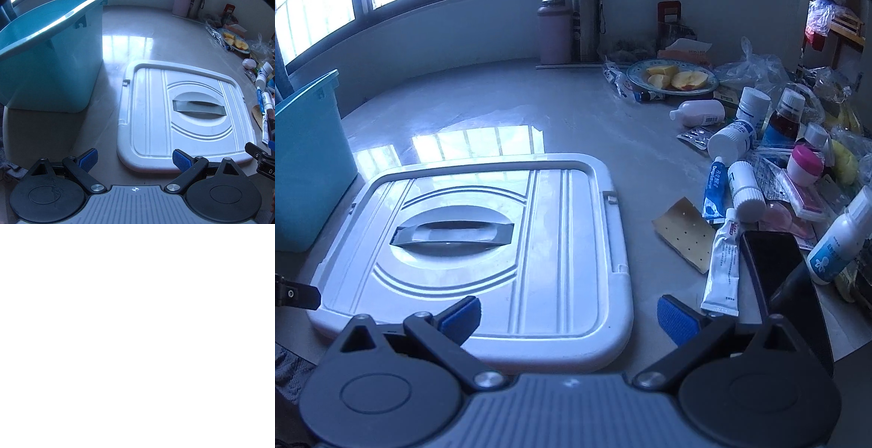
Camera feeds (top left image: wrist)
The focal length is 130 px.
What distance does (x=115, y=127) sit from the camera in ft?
0.666

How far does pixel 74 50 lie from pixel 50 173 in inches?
5.07

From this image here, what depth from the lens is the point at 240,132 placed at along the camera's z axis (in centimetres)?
21.4

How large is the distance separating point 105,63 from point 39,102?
0.536 feet

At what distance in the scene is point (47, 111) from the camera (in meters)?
0.199

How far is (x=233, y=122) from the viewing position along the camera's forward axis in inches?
8.80

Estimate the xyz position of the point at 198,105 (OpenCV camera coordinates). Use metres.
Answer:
(0.117, -0.027, 0.228)

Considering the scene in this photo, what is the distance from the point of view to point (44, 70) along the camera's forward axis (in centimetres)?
10.8

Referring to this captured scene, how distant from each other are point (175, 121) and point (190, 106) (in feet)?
0.154

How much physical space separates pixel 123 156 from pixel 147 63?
187 mm

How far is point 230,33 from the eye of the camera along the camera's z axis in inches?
16.57

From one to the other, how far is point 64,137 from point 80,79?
0.096 m

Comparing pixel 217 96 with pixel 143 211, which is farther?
pixel 217 96

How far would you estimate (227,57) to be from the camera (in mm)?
363

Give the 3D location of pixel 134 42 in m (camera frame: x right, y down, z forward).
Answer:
(-0.007, -0.209, 0.310)

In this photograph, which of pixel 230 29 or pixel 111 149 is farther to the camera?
pixel 230 29

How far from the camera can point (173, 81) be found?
0.245m

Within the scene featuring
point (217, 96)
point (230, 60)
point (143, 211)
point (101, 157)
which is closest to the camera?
point (143, 211)

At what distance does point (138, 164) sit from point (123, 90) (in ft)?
0.409

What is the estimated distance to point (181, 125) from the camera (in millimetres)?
206

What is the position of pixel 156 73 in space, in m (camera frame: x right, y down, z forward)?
(0.037, -0.093, 0.248)

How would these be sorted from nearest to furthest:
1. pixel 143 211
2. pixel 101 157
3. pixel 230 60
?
1. pixel 143 211
2. pixel 101 157
3. pixel 230 60

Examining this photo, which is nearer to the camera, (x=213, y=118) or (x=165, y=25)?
(x=213, y=118)
